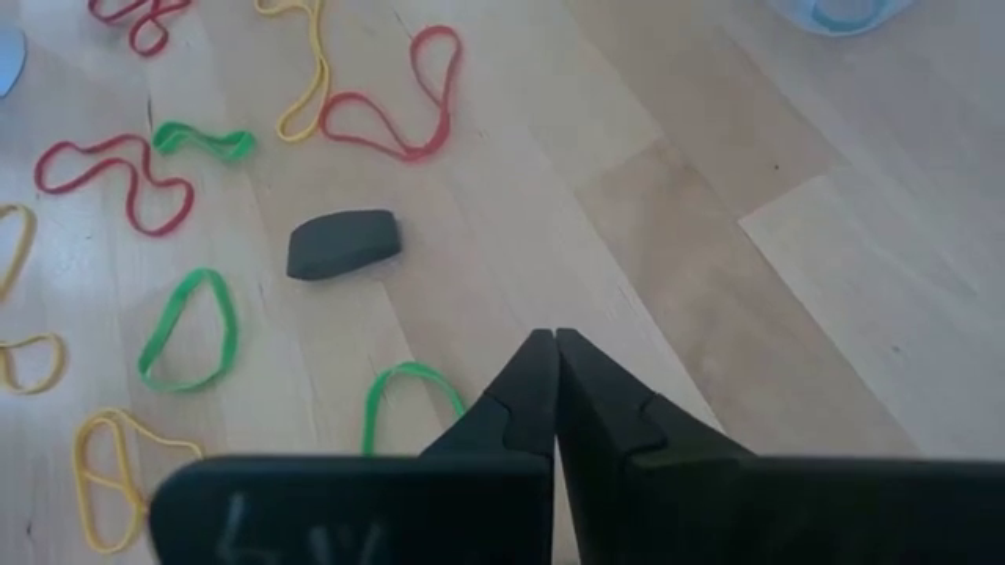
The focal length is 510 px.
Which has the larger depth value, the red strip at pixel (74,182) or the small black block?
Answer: The red strip.
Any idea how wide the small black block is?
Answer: 0.027 meters.
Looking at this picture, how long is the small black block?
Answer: 0.051 meters.
